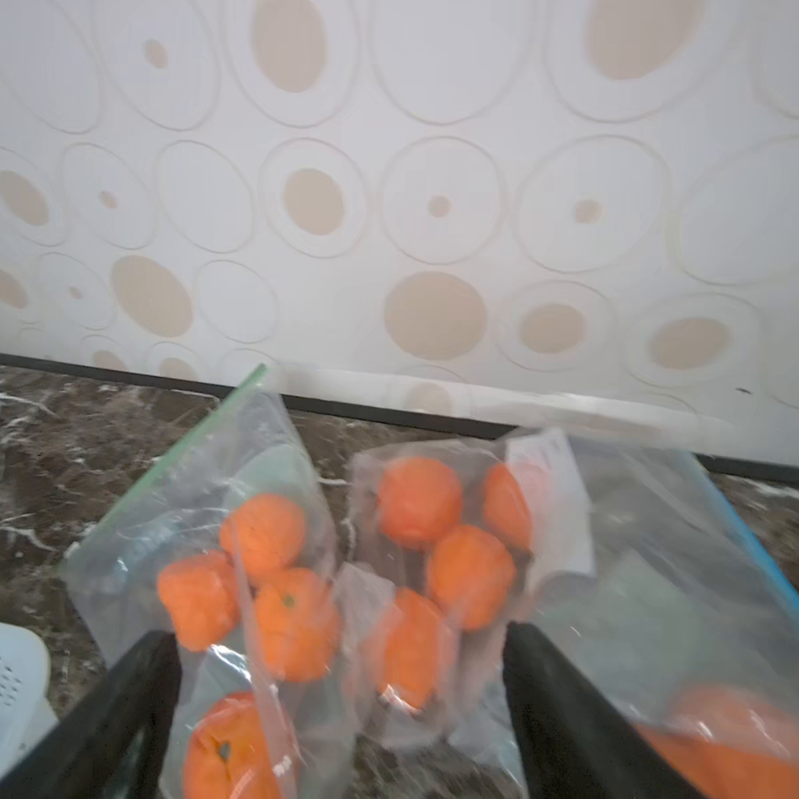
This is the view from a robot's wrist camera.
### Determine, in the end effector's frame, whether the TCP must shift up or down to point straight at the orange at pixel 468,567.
Down

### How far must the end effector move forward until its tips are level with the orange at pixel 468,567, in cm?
Roughly 17.0 cm

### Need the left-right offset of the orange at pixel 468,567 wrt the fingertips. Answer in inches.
Right 3.5 in

